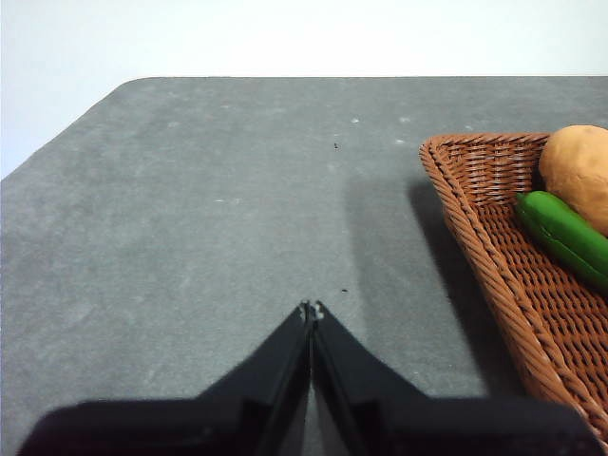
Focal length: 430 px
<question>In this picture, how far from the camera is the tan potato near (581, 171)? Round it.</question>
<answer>0.31 m</answer>
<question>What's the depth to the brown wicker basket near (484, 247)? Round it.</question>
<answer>0.24 m</answer>
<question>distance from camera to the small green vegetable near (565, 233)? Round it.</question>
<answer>0.30 m</answer>
